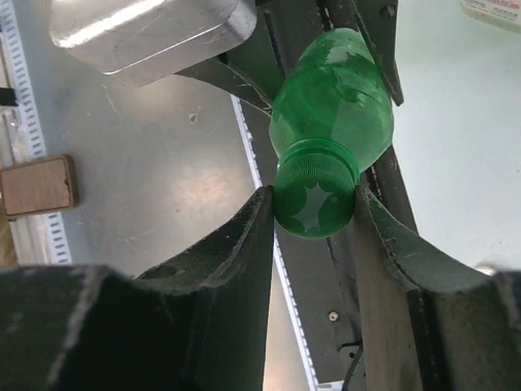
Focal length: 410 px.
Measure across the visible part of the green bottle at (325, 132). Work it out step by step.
Real span: about 5.5 cm
Edges: (273, 105), (375, 159)
Span in pixels = sqrt((375 - 273)^2 + (159 - 105)^2) = 115 px
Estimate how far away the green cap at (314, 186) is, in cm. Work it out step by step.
Real span: about 3.7 cm
Edges: (306, 238), (323, 138)
Span in pixels = sqrt((323 - 306)^2 + (238 - 138)^2) = 101 px
Depth = focal length * real span / span in pixels = 410 * 3.7 / 101 = 15.0 cm
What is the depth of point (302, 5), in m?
0.43
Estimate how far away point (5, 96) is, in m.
0.60
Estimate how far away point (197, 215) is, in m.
0.49
